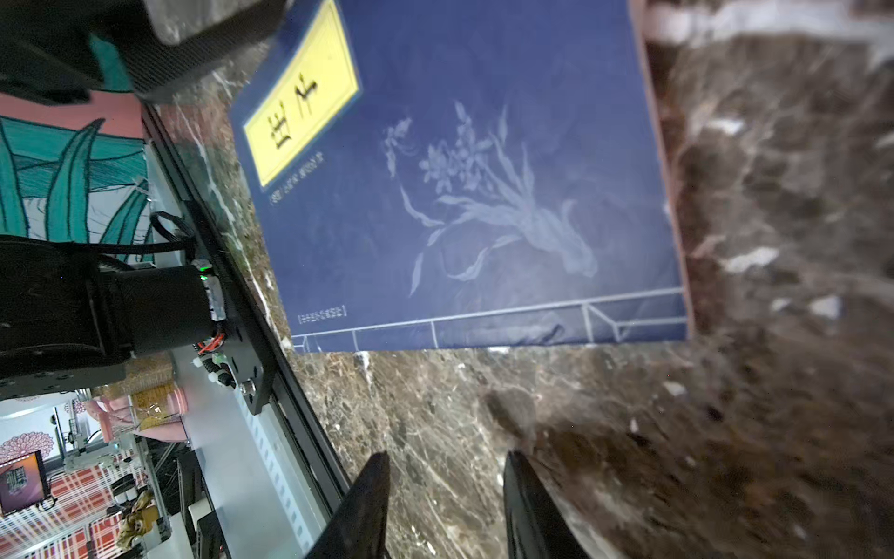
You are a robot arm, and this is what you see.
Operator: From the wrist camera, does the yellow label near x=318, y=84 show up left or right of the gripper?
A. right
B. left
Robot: B.
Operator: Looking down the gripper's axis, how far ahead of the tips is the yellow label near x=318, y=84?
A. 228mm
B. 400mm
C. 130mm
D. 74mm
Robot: D.
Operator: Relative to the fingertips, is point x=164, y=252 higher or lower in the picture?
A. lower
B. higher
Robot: B.
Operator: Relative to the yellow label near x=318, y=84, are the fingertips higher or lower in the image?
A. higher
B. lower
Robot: B.
